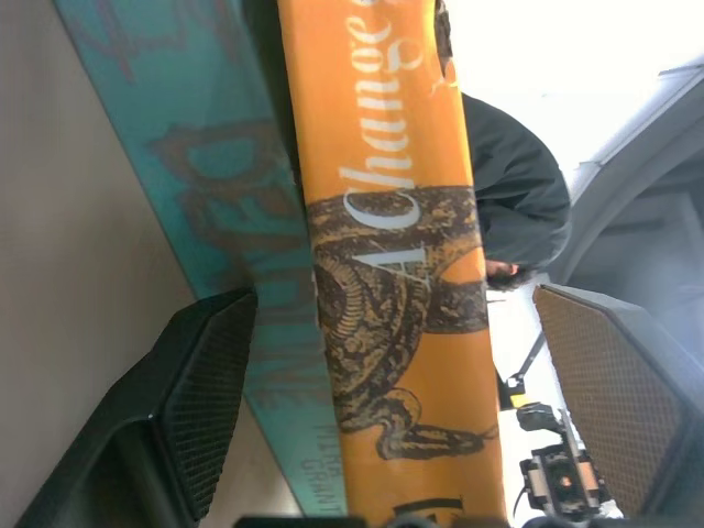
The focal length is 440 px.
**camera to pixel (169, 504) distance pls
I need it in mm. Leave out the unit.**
63

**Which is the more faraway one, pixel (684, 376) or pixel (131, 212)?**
pixel (131, 212)

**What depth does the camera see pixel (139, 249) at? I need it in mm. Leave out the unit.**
86

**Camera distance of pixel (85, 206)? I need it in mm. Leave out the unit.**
74

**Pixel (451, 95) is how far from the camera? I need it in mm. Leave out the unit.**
72

